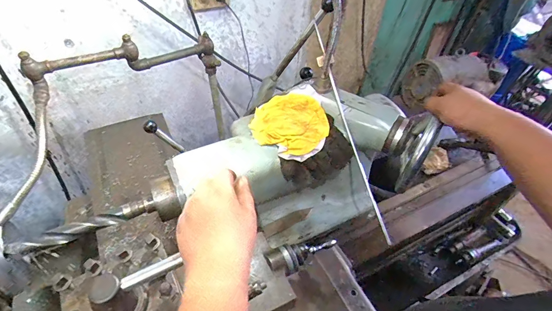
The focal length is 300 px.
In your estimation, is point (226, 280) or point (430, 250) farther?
point (430, 250)

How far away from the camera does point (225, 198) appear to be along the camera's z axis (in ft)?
1.083

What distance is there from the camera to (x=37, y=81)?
1.733 ft

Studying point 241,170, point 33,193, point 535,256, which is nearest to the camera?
point 241,170

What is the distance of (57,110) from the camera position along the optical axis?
3.255ft

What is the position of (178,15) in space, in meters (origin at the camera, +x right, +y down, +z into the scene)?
(-0.303, -0.437, 0.950)

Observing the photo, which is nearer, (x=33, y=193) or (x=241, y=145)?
(x=241, y=145)

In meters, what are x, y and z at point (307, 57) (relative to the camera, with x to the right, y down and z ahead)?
(0.126, -0.394, 1.221)

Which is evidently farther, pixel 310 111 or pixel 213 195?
pixel 310 111

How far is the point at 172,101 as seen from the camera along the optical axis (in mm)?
1160

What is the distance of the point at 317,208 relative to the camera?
27.90 inches

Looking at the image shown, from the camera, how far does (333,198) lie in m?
0.721

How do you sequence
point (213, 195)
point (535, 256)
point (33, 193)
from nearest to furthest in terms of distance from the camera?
point (213, 195), point (33, 193), point (535, 256)

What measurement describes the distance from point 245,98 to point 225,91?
0.086 m

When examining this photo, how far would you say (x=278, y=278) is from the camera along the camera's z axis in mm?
528

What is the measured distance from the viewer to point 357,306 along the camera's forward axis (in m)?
0.612

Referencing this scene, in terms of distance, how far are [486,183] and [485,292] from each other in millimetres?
725

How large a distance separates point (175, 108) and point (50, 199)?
23.50 inches

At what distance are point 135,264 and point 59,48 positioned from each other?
75.5 cm

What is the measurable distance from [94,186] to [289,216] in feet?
1.526

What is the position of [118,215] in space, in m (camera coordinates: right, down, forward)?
(-0.267, 0.102, 0.518)

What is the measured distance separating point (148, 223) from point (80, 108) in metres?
0.607

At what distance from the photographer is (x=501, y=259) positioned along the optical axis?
1593 millimetres
